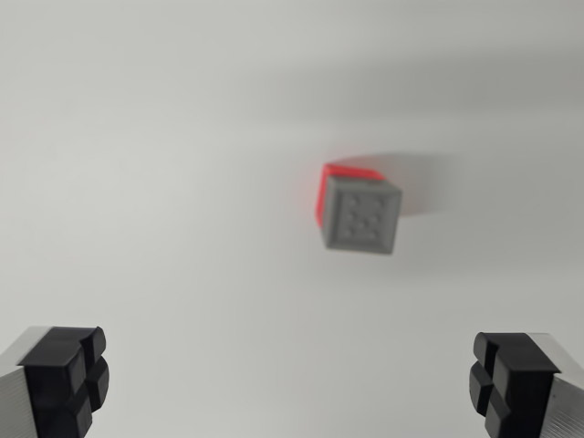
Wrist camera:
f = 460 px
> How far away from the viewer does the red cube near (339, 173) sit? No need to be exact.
The red cube near (339, 173) sits about 17 in away.
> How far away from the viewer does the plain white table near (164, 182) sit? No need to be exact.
The plain white table near (164, 182) sits about 18 in away.
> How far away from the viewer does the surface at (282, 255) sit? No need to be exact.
The surface at (282, 255) sits about 19 in away.
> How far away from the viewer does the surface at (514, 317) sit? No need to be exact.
The surface at (514, 317) sits about 20 in away.
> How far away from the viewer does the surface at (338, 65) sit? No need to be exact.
The surface at (338, 65) sits about 17 in away.
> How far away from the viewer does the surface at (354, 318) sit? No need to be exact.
The surface at (354, 318) sits about 20 in away.
